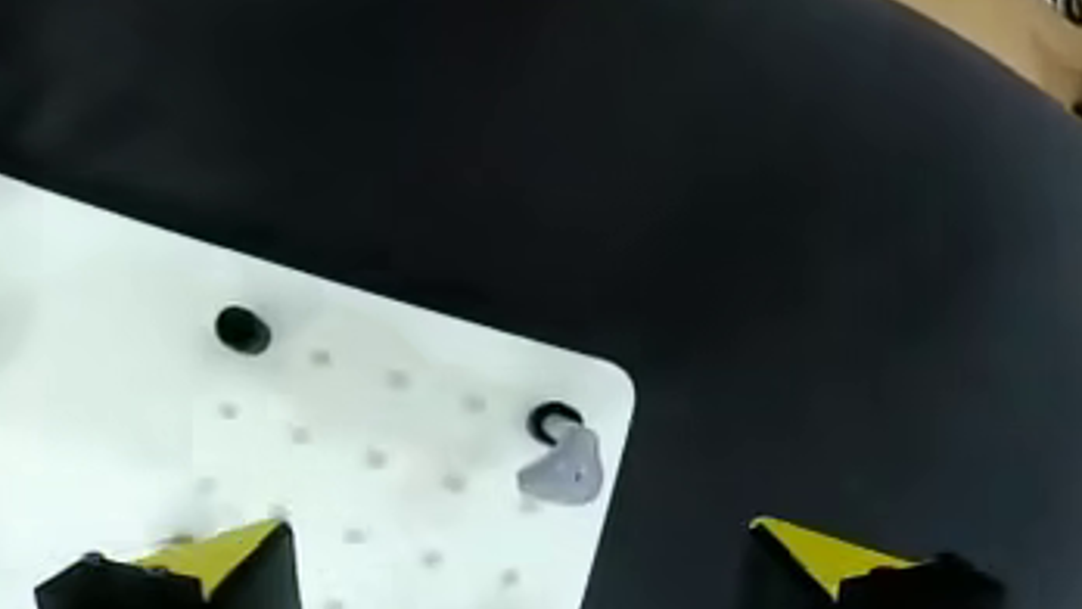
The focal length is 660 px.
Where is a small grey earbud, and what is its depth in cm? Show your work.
Position in the image: (564, 470)
Edge pixels: (550, 501), (586, 429)
Apparent span = sqrt((586 - 550)^2 + (501 - 429)^2) = 80 px
Physical span ≈ 1.7 cm
Distance from the camera = focal length * physical span / apparent span = 660 * 1.7 / 80 = 14.0 cm
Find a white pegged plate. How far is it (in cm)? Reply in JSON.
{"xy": [66, 383], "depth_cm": 14.3}
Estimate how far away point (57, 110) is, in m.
0.16
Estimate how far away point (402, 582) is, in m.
0.15
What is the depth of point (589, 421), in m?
0.17
